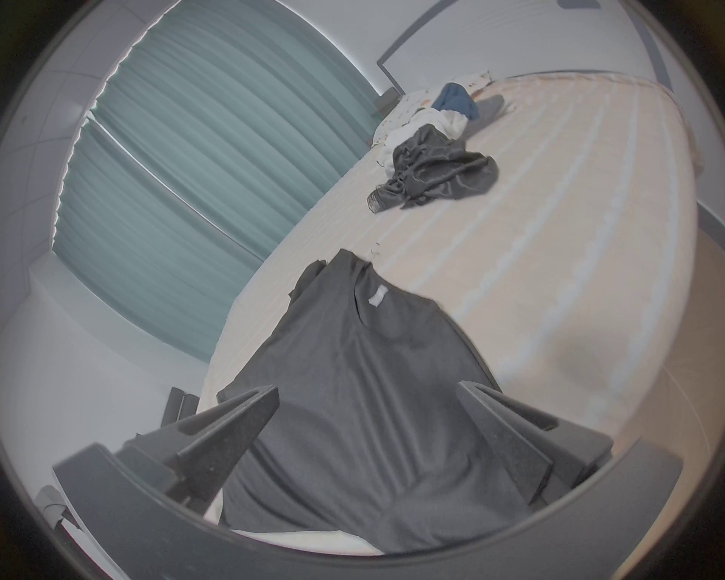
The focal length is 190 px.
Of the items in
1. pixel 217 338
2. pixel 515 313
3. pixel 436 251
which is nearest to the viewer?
pixel 515 313

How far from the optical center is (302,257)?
2.221 ft

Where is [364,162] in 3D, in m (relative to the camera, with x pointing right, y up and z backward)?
(0.013, 0.715, -0.973)

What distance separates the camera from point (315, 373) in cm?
27.9

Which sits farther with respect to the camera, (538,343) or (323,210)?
(323,210)

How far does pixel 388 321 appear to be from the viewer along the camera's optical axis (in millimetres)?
245

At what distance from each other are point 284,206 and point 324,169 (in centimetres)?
44.5

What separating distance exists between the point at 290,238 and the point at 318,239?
50.4cm

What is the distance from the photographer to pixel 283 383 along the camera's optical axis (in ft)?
1.041

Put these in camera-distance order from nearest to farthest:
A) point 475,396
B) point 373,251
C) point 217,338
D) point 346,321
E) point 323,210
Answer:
1. point 475,396
2. point 346,321
3. point 373,251
4. point 323,210
5. point 217,338

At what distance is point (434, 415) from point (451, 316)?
10.0 centimetres

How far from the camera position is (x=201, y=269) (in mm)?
1484

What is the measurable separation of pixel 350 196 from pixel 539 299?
72.8 centimetres

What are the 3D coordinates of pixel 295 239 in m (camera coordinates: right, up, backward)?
(-0.346, 0.265, -0.970)

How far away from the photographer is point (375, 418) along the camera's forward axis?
7.08 inches

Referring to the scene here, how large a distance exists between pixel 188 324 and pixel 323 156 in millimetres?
2201

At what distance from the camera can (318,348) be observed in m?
0.307

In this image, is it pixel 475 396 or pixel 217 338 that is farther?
pixel 217 338

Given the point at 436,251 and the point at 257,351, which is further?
the point at 257,351

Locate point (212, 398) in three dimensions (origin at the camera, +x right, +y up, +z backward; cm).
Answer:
(-57.0, -41.1, -57.5)

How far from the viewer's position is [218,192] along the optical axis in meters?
1.228

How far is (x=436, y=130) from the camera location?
339 millimetres

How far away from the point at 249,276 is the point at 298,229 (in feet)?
3.046
